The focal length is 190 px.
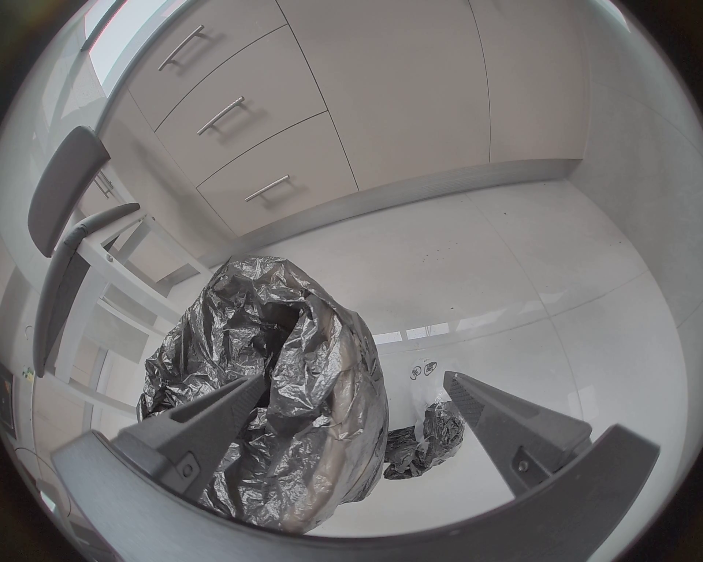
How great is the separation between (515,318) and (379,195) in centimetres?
49.2

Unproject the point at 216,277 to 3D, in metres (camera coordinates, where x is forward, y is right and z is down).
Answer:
(0.192, -0.157, -0.005)

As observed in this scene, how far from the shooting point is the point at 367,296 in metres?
0.42

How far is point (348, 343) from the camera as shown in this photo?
10.2 cm

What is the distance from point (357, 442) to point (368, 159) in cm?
52.2

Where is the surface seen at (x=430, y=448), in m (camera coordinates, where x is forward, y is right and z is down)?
(0.169, 0.094, 0.198)

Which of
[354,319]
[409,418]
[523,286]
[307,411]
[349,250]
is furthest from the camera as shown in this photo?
[349,250]

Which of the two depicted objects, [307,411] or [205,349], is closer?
[307,411]

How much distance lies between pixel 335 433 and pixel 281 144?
1.765 feet

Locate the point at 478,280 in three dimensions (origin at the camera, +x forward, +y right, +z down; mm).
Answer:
(348, 267, -3)

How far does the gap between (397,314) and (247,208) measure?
534 mm

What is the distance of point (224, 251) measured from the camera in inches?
28.78

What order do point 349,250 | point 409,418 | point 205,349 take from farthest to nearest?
1. point 349,250
2. point 409,418
3. point 205,349

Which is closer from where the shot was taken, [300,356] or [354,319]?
[300,356]

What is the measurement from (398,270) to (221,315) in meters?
0.37

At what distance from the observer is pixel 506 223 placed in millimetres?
403

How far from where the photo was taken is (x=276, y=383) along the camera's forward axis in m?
0.09

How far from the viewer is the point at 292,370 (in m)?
0.10

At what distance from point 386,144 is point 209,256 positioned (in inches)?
33.39

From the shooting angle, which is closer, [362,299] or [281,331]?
[281,331]

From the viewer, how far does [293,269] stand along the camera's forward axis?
0.14 metres

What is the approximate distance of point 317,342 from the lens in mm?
102

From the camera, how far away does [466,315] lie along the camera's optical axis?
0.32m
